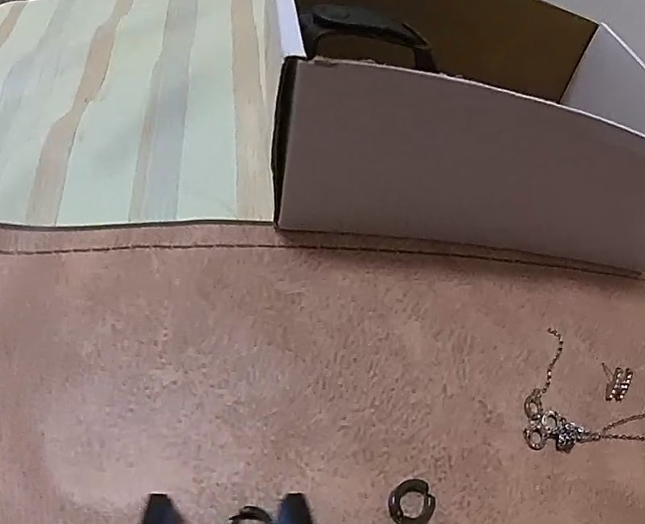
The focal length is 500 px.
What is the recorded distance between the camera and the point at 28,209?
0.163 m

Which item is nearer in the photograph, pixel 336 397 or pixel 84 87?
pixel 336 397

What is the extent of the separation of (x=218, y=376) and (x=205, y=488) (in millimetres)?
33

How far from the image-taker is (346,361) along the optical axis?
0.484 ft

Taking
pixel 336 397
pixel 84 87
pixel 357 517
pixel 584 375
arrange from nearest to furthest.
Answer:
pixel 357 517 < pixel 336 397 < pixel 584 375 < pixel 84 87

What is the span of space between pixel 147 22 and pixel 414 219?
207 millimetres

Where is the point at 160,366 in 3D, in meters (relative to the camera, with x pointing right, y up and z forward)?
(-0.047, -0.030, 0.136)

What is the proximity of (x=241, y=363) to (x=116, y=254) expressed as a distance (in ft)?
0.193

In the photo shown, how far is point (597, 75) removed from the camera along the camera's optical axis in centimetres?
22.8

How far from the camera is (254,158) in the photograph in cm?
19.6

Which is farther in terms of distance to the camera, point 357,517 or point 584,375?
point 584,375

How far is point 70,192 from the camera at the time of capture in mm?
171

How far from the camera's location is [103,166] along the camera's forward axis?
0.182 meters

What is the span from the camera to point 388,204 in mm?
167

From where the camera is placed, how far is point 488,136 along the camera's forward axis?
0.143 meters

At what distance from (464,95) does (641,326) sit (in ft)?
0.430

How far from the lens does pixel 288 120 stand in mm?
137

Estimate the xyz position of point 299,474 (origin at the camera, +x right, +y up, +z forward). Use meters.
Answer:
(-0.005, -0.056, 0.124)

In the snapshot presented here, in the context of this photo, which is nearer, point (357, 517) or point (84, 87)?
point (357, 517)

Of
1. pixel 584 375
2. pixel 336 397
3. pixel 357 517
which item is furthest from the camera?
pixel 584 375

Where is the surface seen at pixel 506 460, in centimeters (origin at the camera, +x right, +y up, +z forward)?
(5.9, -5.7, 13.7)

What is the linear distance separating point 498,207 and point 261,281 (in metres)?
0.087
